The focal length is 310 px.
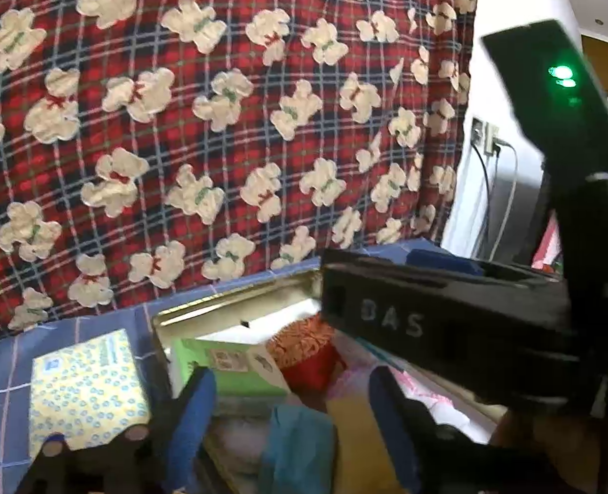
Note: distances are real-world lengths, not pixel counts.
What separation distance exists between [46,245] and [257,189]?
0.871ft

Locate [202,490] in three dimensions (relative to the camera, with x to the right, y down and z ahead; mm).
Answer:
(-65, 153, 141)

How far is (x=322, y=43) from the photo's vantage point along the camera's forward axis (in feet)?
1.16

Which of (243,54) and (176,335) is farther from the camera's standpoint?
(243,54)

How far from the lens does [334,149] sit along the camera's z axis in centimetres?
42.6

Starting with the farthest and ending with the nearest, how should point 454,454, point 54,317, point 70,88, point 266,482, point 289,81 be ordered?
point 289,81 → point 54,317 → point 70,88 → point 266,482 → point 454,454

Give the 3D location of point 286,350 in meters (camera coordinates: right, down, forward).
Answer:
(-0.013, 0.078, 0.222)

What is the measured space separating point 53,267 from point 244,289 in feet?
0.72

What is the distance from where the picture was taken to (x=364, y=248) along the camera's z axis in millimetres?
537

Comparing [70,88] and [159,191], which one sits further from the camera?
[159,191]

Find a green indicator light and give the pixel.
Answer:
(562, 75)

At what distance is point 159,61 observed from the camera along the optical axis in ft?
0.81

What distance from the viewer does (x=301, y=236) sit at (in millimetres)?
457

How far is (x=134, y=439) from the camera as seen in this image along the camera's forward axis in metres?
0.06

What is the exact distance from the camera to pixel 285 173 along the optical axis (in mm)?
402

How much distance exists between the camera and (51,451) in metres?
0.05

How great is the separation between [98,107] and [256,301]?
0.26 m

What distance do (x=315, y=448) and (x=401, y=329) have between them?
10.9 centimetres
